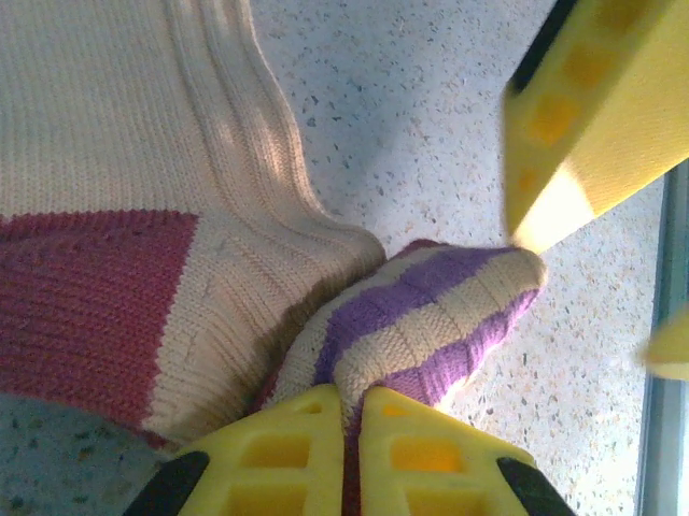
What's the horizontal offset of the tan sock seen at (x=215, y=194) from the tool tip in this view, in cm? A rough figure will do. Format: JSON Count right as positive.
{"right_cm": -4}

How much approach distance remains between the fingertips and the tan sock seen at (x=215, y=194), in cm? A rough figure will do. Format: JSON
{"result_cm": 4}

